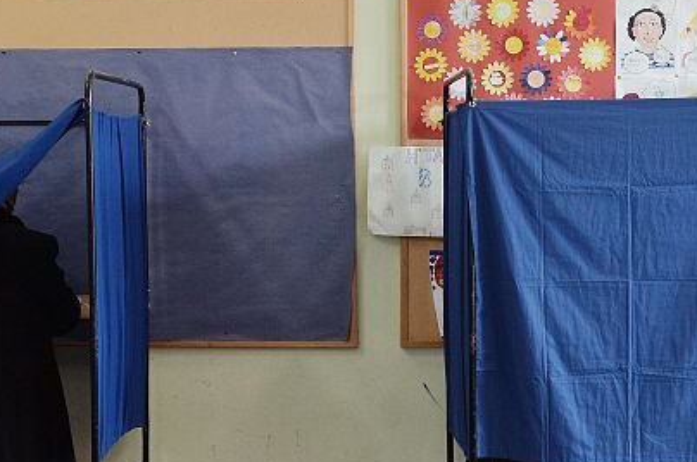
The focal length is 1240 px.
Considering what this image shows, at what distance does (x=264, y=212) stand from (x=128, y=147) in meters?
0.51

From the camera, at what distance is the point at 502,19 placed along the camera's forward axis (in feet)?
12.7

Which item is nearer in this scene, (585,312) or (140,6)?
(585,312)

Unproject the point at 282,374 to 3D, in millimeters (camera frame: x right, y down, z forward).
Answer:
(-210, 455, 3890)

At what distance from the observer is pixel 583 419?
123 inches

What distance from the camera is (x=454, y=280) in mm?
3345

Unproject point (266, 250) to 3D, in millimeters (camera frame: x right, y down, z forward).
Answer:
(-258, 63, 3880)

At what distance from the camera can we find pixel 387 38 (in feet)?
12.8

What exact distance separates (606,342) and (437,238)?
0.86 meters

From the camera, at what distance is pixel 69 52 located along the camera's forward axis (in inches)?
153

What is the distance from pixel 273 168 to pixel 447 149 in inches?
27.5

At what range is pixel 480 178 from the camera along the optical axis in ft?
10.4

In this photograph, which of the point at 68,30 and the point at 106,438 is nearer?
the point at 106,438

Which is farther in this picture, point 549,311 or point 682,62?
point 682,62

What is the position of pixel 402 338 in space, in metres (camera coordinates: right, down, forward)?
(0.17, 0.34, 3.88)

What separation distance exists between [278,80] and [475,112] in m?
0.93

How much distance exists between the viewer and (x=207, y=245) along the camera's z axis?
3876mm

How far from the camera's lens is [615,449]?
3.12 m

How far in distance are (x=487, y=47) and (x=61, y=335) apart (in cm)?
157

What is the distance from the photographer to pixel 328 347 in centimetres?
388

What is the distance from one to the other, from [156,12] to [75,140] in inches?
18.7
